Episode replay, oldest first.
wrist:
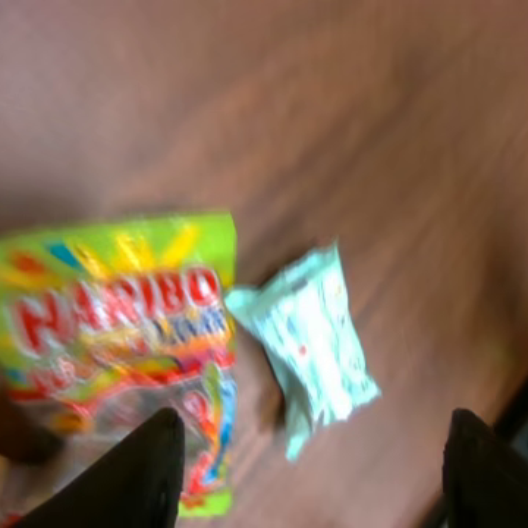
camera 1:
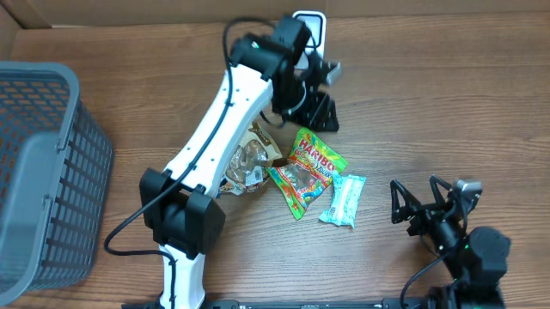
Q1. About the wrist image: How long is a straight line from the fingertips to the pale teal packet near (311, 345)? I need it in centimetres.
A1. ~18.1 centimeters

